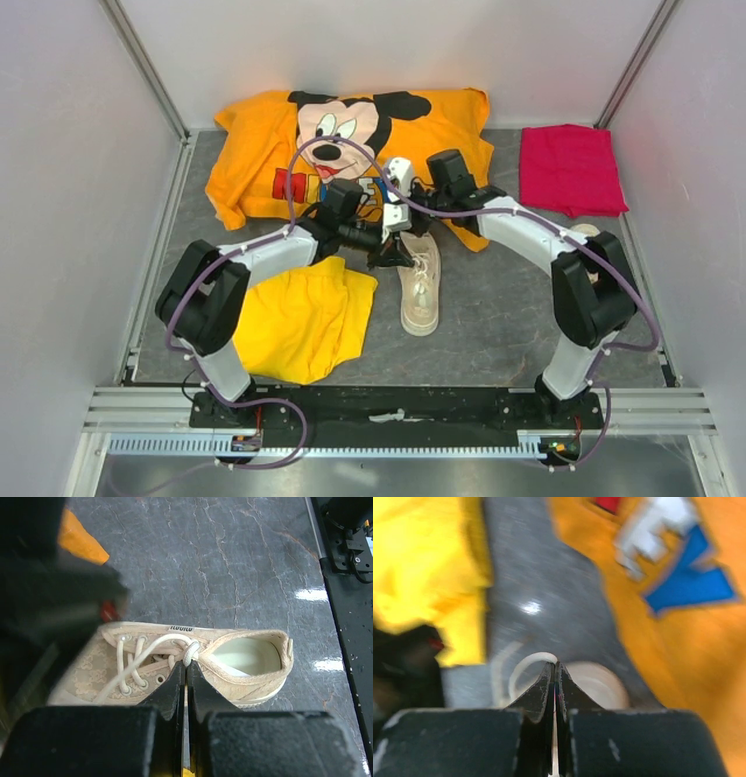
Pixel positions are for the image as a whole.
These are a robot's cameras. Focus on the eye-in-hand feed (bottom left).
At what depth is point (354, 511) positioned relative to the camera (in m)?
0.326

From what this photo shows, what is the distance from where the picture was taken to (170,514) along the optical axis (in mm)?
332

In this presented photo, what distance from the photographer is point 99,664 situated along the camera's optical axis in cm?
21.5

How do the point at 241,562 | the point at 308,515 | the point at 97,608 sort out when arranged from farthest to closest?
the point at 308,515 > the point at 241,562 > the point at 97,608

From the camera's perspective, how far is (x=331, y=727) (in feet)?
0.106

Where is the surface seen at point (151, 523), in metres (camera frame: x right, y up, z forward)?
(-0.055, 0.162, 0.322)

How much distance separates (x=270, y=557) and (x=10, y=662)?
0.333 m

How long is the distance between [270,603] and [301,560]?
97mm

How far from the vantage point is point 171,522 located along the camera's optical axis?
327 millimetres

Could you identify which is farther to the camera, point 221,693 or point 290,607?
point 290,607

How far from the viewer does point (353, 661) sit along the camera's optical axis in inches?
11.62

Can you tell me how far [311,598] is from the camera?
320 mm

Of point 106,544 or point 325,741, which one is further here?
point 106,544

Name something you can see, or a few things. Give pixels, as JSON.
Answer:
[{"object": "white lace", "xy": [191, 653]}]

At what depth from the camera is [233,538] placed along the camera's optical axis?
33.4 cm

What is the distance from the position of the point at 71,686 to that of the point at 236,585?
0.752 feet

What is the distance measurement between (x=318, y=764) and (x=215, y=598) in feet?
0.907

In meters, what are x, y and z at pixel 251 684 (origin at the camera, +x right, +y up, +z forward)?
(0.051, -0.039, 0.190)
